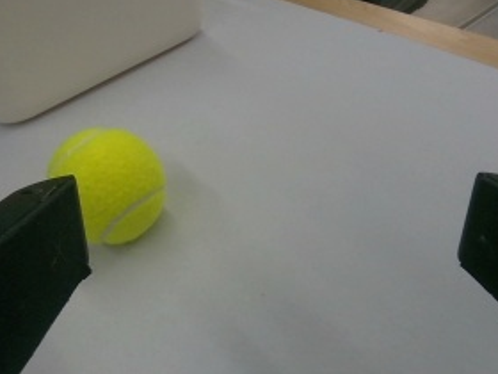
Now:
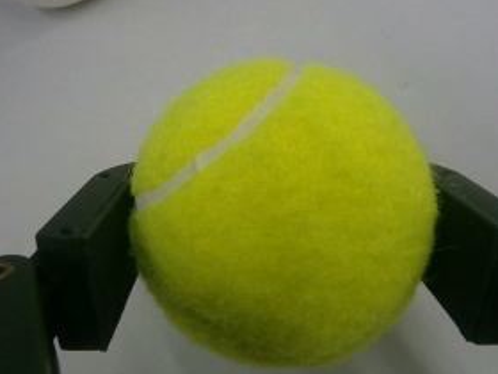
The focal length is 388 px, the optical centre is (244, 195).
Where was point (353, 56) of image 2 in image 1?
[175, 133]
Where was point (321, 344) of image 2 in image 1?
[124, 213]
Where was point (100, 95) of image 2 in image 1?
[35, 162]
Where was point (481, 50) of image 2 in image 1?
[237, 126]
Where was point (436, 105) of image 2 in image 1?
[214, 150]
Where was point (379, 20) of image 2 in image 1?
[190, 117]
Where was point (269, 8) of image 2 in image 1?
[134, 116]
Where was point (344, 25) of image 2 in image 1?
[172, 121]
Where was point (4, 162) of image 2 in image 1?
out of view
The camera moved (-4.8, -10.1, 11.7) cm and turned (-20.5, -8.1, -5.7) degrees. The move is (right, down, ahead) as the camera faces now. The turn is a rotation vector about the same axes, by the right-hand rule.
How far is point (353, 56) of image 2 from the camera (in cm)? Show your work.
In image 1: (175, 133)
Lens distortion: small
With the camera's turn undone = (175, 133) rotated by (20.5, 8.1, 5.7) degrees = (240, -28)
Shift in x = 240 - 353 = -113 px
Pixels from centre = 240 - 244 = -4 px
Depth = (focal length * move right - pixels from centre * move ahead) / shift = (388 * (-4.8) - (-4) * 11.7) / (-113) = (-1862.4 - (-46.8)) / (-113) = -1815.6 / (-113) = 16.1 cm
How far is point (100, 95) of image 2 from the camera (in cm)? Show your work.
In image 1: (35, 162)
Lens distortion: small
With the camera's turn undone = (35, 162) rotated by (20.5, 8.1, 5.7) degrees = (95, -1)
Shift in y = -1 - 95 = -96 px
Pixels from centre = -1 - 195 = -196 px
Depth = (focal length * move down - pixels from centre * move ahead) / shift = (388 * (-10.1) - (-196) * 11.7) / (-96) = (-3918.8 - (-2293.2)) / (-96) = -1625.6 / (-96) = 16.9 cm
